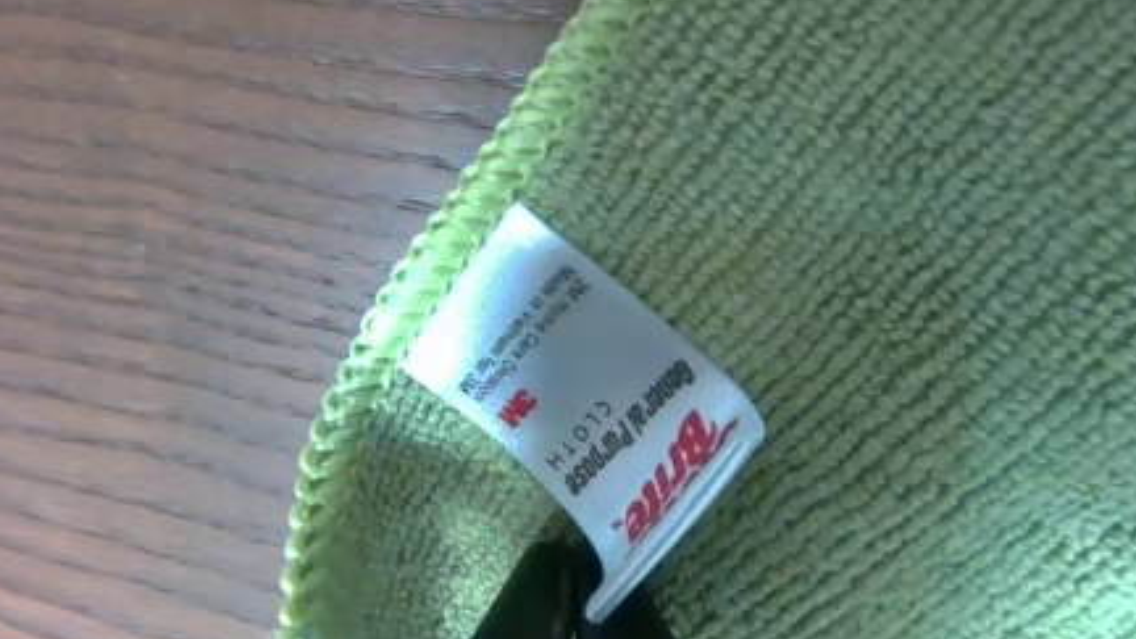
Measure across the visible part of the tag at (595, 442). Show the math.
True size ~ 3.1 cm
Edges: (441, 310), (690, 524)
Apparent size = sqrt((690 - 441)**2 + (524 - 310)**2) = 328 px
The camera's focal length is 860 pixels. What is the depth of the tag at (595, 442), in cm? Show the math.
Distance = focal length * true size / apparent size = 860 * 3.1 / 328 = 8.1 cm
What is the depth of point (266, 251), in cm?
9.3
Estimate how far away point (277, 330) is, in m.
0.10
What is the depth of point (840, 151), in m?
0.07
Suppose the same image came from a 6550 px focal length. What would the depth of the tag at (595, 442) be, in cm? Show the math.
Distance = focal length * true size / apparent size = 6550 * 3.1 / 328 = 61.9 cm
